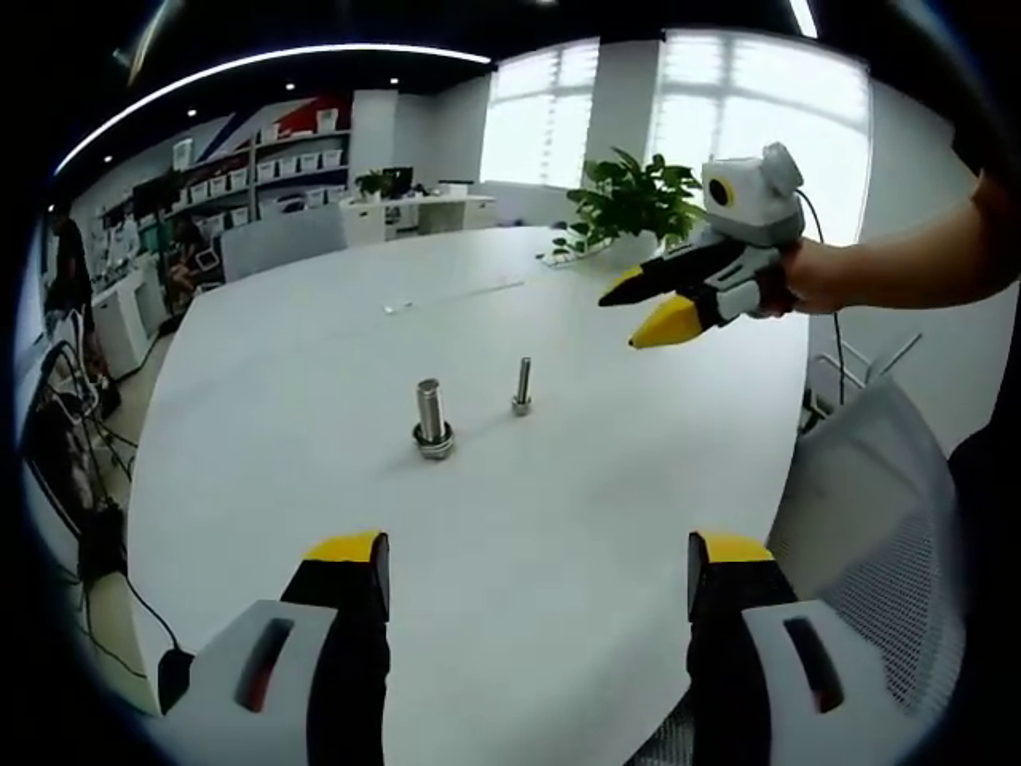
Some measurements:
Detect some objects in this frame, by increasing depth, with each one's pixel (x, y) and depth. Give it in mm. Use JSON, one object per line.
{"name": "silver metal bolt", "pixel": [433, 434], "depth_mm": 261}
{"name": "white desk", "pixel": [538, 481], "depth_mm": 265}
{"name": "silver metal bolt", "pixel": [520, 404], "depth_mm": 325}
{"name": "green potted plant", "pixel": [650, 206], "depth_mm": 788}
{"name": "green potted plant", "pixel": [372, 185], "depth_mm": 2408}
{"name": "black computer monitor", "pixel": [401, 182], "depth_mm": 2717}
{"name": "white storage bin", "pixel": [267, 208], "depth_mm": 2723}
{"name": "white storage bin", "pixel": [308, 161], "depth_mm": 2772}

